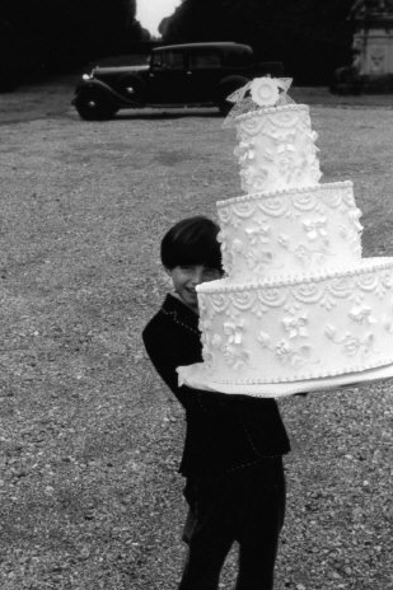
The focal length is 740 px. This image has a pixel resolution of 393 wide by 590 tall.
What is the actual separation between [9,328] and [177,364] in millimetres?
4004

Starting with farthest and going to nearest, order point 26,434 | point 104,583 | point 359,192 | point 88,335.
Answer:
point 359,192 > point 88,335 > point 26,434 > point 104,583

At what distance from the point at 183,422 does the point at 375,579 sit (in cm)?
167

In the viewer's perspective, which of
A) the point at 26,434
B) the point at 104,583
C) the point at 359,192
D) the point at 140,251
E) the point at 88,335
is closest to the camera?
the point at 104,583

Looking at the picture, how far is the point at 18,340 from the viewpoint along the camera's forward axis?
19.6 feet

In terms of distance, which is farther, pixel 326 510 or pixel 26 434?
pixel 26 434

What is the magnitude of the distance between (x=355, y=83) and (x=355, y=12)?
2425 mm

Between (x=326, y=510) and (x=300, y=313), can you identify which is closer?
(x=300, y=313)

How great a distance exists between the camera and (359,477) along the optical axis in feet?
14.0

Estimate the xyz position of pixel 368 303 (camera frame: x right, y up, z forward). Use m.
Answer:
(0.53, -0.02, 2.31)

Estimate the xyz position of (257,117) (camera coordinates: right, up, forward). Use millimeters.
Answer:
(205, 596, 2469)

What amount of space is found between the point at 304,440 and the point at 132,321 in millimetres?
2106

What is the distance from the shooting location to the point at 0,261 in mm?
7567

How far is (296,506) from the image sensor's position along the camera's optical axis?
13.3 feet

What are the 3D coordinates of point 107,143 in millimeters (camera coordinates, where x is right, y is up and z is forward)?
(-1547, 2642, 12722)

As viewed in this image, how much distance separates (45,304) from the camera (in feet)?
21.5

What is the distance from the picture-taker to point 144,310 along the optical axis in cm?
642

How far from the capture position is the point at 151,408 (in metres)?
5.01

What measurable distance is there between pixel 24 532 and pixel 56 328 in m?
2.48

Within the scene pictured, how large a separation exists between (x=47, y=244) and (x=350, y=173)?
482cm

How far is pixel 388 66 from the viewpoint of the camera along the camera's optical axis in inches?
867

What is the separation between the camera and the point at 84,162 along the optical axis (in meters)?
11.4

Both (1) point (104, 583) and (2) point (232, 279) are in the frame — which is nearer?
(2) point (232, 279)
